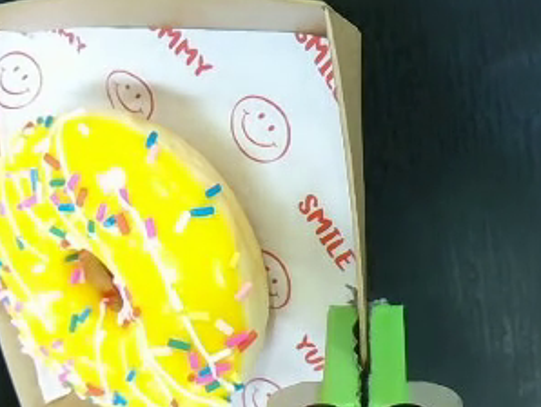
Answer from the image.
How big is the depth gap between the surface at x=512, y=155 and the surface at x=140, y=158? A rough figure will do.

1 inch

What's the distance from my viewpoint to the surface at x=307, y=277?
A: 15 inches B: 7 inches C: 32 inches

B: 7 inches

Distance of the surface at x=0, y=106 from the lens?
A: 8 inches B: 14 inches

A: 8 inches

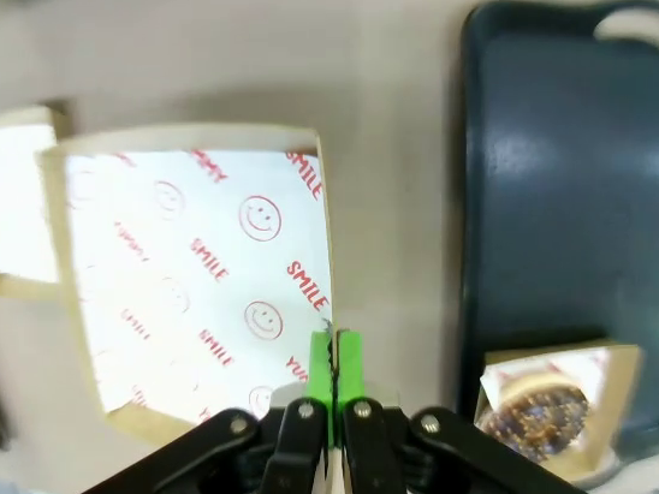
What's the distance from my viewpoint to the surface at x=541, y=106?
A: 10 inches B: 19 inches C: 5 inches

A: 10 inches

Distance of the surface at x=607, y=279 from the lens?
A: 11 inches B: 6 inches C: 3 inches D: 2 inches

A: 11 inches

